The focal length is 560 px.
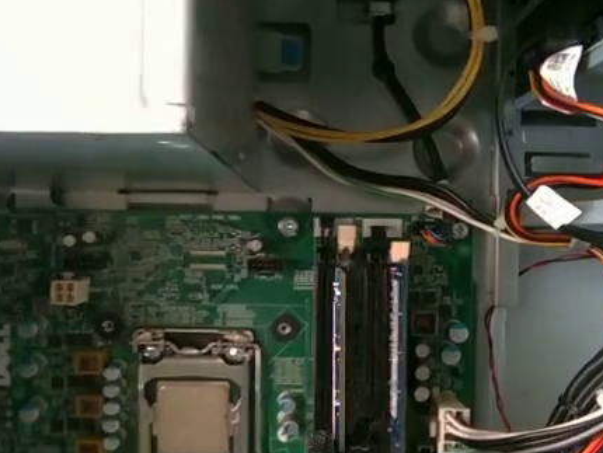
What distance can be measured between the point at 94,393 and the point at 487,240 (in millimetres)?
180

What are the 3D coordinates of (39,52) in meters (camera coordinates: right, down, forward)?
(-0.045, -0.030, 0.095)

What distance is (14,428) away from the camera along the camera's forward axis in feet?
0.773

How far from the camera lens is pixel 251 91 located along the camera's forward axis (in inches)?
8.30

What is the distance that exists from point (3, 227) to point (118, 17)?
0.175 meters

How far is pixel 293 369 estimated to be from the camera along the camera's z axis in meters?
0.235

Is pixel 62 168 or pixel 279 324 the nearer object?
pixel 62 168

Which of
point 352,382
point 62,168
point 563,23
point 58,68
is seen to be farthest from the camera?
point 352,382

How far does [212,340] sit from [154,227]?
0.176 ft

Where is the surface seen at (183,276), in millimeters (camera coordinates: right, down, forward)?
(-50, 22, 237)

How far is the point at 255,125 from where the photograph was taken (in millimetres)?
222

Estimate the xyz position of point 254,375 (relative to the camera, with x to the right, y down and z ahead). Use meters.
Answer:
(-0.020, 0.063, 0.233)

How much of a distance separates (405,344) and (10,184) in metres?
0.177

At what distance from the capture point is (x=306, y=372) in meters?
0.235

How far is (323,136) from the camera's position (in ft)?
0.705

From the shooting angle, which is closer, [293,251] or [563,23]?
[563,23]

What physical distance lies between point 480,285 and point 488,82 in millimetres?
90

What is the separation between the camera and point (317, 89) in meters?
0.247

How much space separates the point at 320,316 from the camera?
0.231m

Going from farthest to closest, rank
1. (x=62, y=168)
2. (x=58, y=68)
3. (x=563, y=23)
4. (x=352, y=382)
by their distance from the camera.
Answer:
(x=352, y=382) → (x=563, y=23) → (x=62, y=168) → (x=58, y=68)

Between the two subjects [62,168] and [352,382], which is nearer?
[62,168]

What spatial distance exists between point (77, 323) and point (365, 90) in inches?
6.30

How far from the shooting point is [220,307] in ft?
0.774
